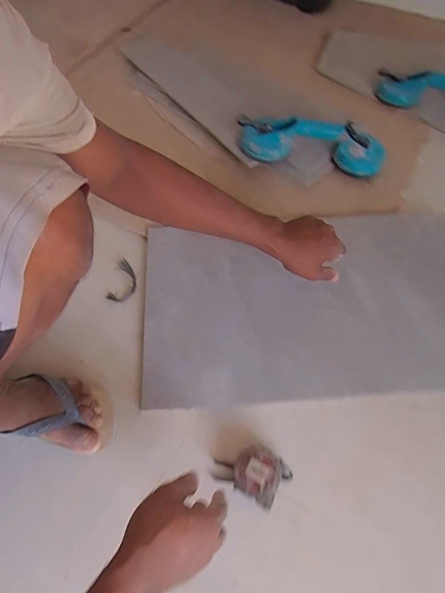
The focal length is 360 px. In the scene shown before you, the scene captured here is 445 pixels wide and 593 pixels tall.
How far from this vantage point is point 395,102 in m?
0.92

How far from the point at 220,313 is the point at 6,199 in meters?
0.46

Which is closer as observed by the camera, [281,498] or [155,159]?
[155,159]

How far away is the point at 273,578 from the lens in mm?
458

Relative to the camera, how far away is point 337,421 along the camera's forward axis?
53.8 centimetres

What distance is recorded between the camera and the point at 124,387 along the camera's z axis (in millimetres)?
581

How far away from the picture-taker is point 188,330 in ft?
2.00

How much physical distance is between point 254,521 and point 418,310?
421 millimetres

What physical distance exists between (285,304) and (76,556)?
0.47 metres

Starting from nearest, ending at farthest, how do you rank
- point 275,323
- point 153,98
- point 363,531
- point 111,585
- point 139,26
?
point 111,585 < point 363,531 < point 275,323 < point 153,98 < point 139,26

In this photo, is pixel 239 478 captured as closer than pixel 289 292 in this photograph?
Yes

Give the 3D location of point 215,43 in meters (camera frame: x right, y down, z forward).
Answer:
(-0.026, -0.942, 1.355)

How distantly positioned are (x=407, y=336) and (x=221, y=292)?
0.32 metres

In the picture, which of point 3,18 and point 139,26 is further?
point 139,26

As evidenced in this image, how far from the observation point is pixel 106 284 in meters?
0.68

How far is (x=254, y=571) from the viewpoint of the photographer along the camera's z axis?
1.517ft

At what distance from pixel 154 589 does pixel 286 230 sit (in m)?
0.43

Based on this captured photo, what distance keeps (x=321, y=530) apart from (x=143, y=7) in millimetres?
1883

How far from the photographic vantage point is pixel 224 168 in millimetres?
865

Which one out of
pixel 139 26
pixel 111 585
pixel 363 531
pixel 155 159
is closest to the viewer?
pixel 111 585

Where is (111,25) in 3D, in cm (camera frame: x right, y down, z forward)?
(-49.0, -119.8, 160.6)

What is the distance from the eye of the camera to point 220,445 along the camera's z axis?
21.05 inches

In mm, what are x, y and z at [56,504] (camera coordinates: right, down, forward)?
(-233, 292, 511)
